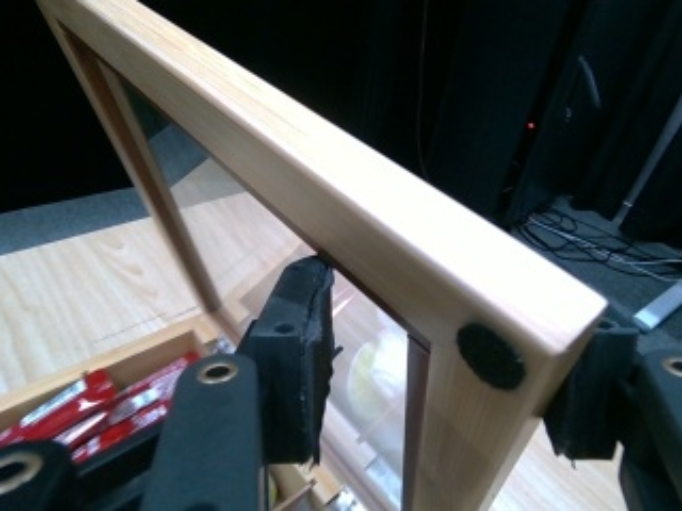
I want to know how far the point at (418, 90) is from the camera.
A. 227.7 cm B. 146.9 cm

B. 146.9 cm

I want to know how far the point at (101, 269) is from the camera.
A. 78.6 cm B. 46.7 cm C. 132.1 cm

B. 46.7 cm

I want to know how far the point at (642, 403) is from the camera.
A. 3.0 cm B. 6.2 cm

B. 6.2 cm

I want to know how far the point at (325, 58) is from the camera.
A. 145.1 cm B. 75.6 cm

A. 145.1 cm

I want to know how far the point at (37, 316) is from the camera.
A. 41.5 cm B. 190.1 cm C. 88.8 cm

A. 41.5 cm

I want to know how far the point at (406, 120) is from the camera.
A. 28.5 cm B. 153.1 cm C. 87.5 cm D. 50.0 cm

B. 153.1 cm

